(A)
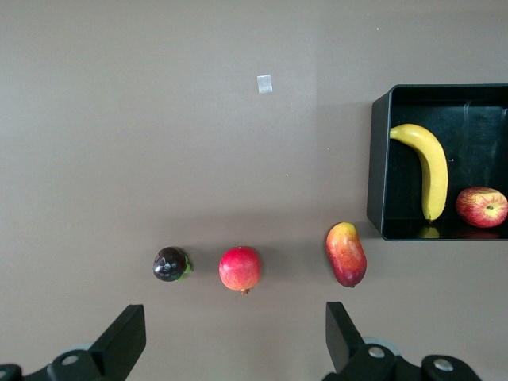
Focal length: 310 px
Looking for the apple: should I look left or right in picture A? Right.
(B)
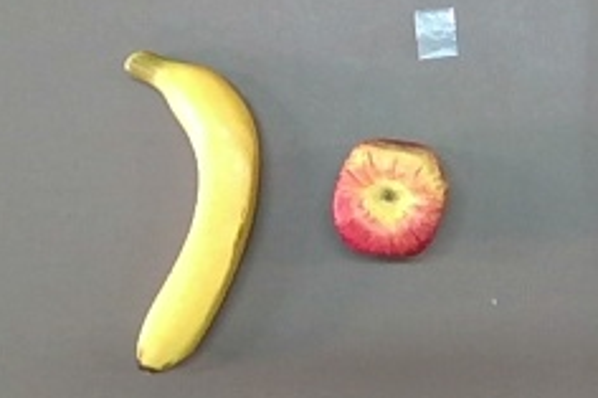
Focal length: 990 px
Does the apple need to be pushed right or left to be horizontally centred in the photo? Left.
